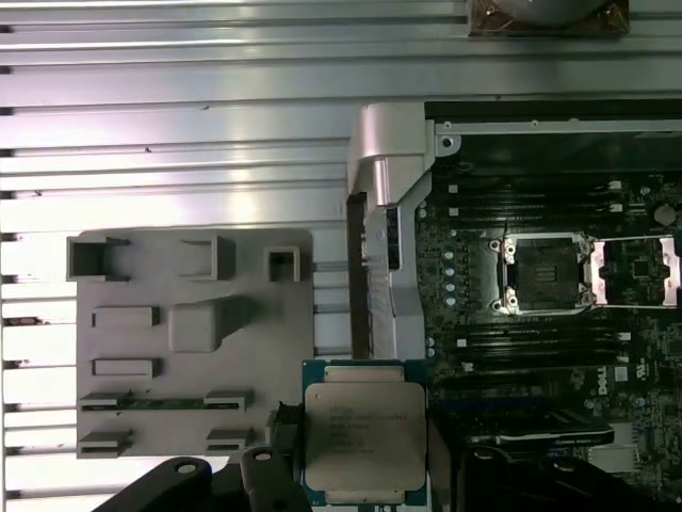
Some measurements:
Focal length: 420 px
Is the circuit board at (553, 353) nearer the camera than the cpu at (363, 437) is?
No
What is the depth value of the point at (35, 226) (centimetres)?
Approximately 39.4 cm.
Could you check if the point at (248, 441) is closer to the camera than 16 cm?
No
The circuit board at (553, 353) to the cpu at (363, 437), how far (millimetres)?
My estimate is 302 mm.
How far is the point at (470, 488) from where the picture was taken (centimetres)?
Close to 10.4 cm.
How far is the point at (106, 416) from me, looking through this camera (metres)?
Its depth is about 0.384 m.
